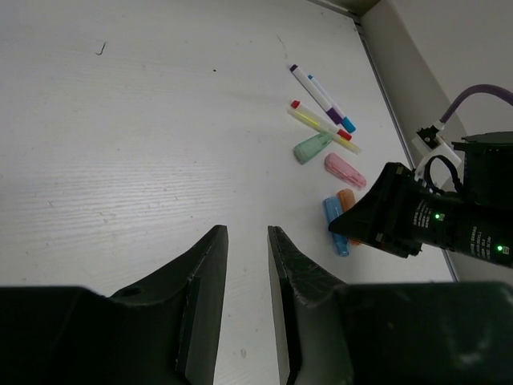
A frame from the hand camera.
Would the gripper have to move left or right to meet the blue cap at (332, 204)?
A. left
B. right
B
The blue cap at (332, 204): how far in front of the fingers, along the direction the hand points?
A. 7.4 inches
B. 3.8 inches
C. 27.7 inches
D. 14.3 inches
A
